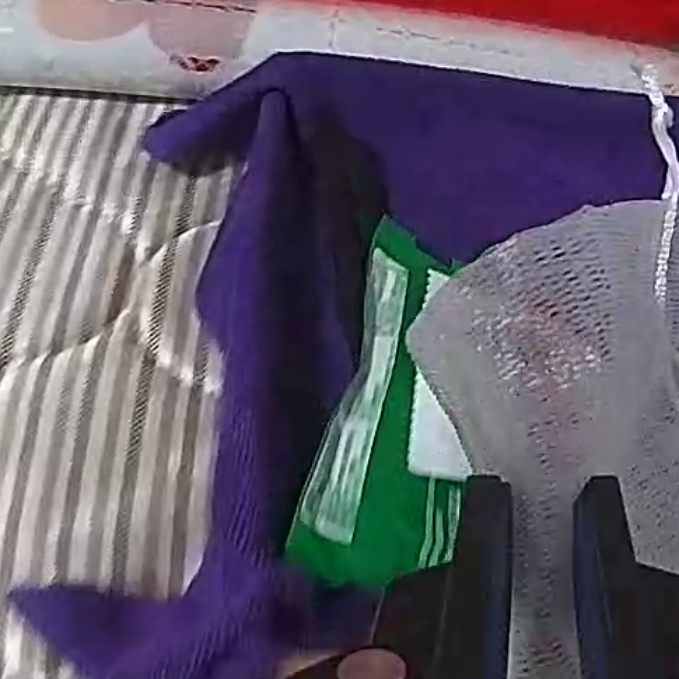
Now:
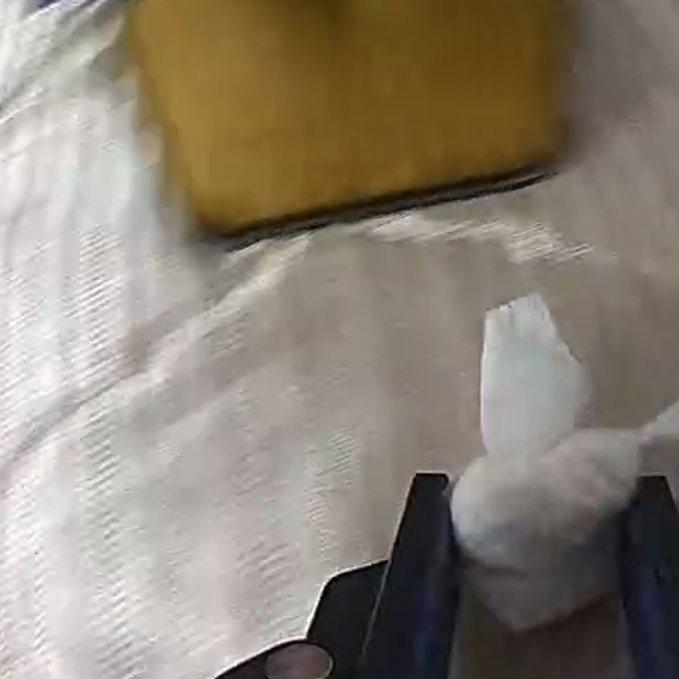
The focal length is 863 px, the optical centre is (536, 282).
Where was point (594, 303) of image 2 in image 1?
out of view
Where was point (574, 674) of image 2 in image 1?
out of view
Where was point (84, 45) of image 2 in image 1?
out of view
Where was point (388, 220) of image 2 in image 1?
out of view
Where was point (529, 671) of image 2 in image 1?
out of view
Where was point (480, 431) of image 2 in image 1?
out of view
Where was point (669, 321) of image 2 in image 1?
out of view
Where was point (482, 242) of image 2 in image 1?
out of view
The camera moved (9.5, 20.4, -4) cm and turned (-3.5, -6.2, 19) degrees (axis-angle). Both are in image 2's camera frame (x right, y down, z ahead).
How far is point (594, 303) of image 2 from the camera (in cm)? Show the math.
In image 1: out of view, so can't triangulate
Depth ≈ 16.7 cm
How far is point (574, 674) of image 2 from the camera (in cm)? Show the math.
In image 1: out of view, so can't triangulate
Depth ≈ 12.5 cm
